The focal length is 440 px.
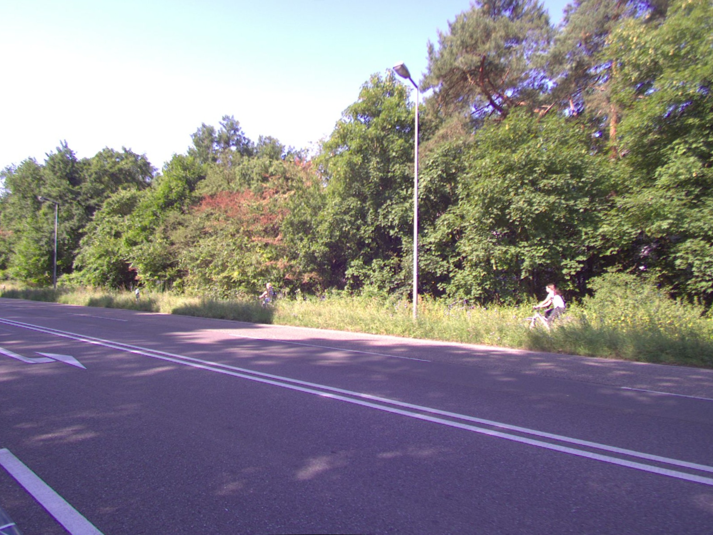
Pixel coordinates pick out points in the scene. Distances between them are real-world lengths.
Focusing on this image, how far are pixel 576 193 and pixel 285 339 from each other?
11872mm

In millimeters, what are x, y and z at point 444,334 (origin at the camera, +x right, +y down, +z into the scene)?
(2245, 1689, 11758)

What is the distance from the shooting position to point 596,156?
17.3 m

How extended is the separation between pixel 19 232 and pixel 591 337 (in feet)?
193

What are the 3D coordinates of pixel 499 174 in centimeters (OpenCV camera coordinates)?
(553, -354, 1782)

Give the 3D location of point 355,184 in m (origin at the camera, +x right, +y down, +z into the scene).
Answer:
(-0.08, -4.08, 22.68)

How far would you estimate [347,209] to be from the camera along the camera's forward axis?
23126 mm

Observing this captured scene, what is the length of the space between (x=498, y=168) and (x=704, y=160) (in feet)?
20.9

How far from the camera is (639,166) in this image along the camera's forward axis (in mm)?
17732

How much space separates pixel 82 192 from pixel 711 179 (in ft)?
162

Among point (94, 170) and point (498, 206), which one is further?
point (94, 170)

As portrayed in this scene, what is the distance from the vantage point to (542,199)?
16.0m

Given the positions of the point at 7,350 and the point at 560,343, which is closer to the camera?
the point at 7,350

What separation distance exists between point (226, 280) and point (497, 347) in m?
18.2

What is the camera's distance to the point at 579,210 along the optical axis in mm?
17637

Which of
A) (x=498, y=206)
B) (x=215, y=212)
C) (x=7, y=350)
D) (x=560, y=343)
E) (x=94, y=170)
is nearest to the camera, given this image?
(x=7, y=350)

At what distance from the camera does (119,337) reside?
10.8 metres

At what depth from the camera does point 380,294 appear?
2078 cm

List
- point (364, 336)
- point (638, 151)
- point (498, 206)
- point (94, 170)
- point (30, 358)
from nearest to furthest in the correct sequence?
point (30, 358), point (364, 336), point (498, 206), point (638, 151), point (94, 170)

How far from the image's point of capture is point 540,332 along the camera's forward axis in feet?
34.3

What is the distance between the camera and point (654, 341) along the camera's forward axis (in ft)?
30.5

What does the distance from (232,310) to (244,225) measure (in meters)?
12.1
